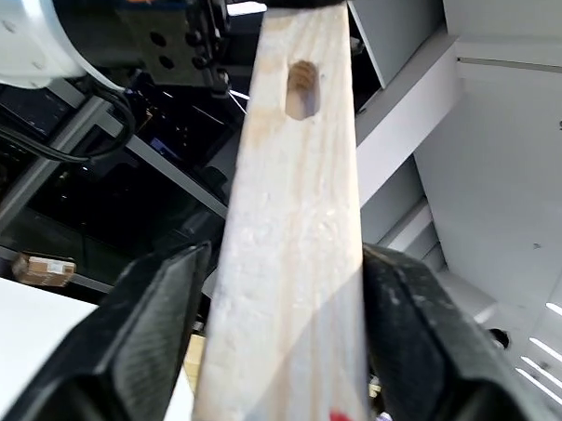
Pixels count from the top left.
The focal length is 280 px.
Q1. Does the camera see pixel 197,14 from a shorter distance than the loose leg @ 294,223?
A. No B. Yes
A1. A

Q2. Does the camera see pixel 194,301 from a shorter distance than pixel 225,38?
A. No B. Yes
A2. B

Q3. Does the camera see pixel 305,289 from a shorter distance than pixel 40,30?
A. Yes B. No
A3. A

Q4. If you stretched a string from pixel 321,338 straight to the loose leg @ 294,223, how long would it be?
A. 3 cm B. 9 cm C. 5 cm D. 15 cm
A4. A

